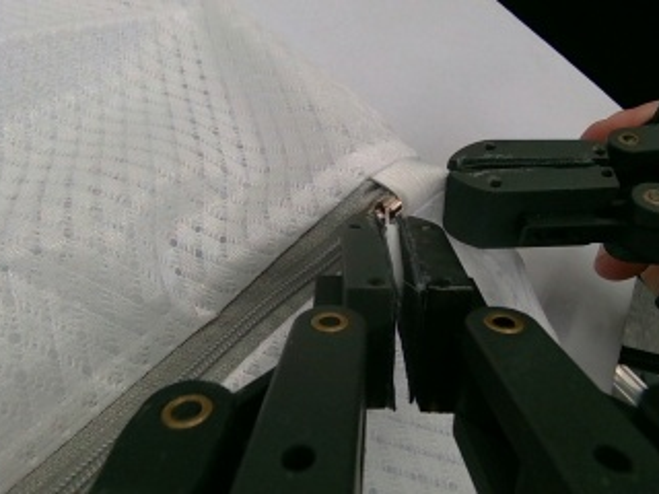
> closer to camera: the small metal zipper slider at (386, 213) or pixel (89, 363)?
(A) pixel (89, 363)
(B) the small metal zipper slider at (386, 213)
A
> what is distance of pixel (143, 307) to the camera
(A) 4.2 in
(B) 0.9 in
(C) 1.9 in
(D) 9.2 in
A
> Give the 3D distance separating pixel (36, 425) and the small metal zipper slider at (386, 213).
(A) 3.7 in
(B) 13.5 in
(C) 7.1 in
A
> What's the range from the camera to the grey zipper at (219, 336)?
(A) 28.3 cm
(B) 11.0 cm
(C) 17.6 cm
B
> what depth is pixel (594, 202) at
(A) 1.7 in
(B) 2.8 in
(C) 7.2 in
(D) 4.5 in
D
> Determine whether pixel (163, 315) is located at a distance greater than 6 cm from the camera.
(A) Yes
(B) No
A
